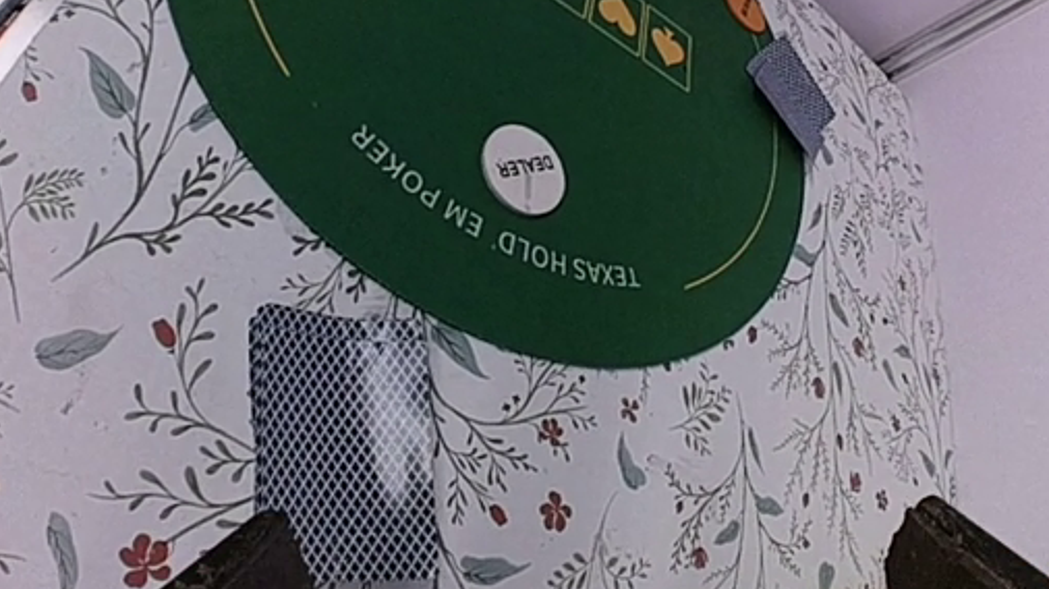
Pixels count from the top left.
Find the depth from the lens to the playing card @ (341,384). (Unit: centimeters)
22.3 centimeters.
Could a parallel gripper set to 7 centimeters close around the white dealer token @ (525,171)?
Yes.
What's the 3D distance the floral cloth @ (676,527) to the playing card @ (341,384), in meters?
0.190 meters.
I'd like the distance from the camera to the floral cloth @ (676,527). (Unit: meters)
0.322 meters.
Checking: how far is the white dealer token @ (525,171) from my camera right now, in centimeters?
34.2 centimeters.
